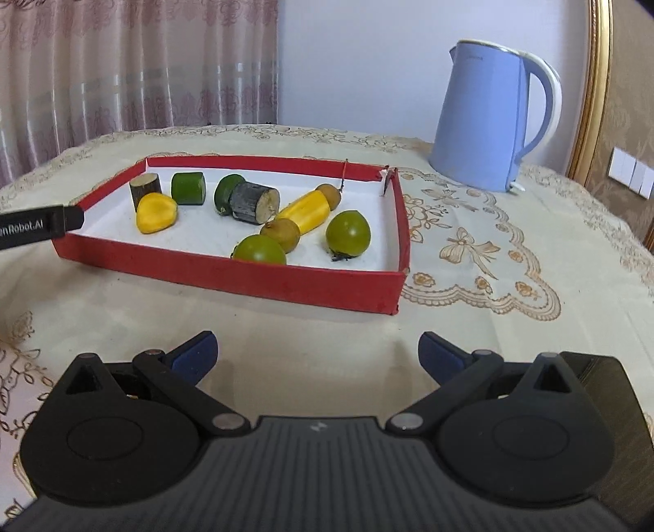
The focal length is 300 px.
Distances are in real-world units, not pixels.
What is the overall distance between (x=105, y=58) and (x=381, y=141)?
0.934 metres

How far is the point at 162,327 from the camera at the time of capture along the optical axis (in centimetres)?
17.4

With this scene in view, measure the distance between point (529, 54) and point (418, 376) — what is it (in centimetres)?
45.7

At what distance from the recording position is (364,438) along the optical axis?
0.052m

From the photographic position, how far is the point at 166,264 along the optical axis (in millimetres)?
194

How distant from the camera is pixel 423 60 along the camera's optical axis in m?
0.943

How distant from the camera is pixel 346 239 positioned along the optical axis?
22.8 centimetres

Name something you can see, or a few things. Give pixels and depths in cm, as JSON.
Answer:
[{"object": "blue kettle", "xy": [482, 119], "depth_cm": 37.0}, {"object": "tablecloth", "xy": [286, 319], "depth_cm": 18.9}, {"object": "red tray", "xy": [229, 274], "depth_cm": 19.0}]

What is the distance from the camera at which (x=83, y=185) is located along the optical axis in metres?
0.370

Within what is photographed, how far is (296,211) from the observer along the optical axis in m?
0.262

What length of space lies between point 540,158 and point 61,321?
1269mm

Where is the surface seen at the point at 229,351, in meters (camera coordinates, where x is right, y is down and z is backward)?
(-0.051, 0.053, -0.166)

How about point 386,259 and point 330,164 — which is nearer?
point 386,259

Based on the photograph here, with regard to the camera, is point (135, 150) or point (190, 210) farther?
point (135, 150)

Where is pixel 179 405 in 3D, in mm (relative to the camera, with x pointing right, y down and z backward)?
(-32, 34, -60)

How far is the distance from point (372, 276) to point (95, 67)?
1113 millimetres

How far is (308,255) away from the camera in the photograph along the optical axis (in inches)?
9.65

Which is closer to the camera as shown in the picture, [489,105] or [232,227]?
[232,227]
